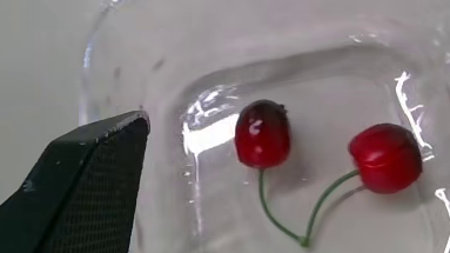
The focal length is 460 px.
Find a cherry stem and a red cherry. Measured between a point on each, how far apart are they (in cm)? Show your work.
Cherry stem: pixel (304, 240), depth: about 20.6 cm
Red cherry: pixel (385, 152), depth: about 19.3 cm
Gap across the image: about 5.3 cm
Depth gap = 20.6 - 19.3 = 1.3 cm
Total distance = sqrt(gap across the image^2 + depth gap^2) = sqrt(5.3^2 + 1.3^2) = 5.5 cm
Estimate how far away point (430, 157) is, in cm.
21.4
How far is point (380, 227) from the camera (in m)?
0.206
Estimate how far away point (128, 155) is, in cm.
9.0
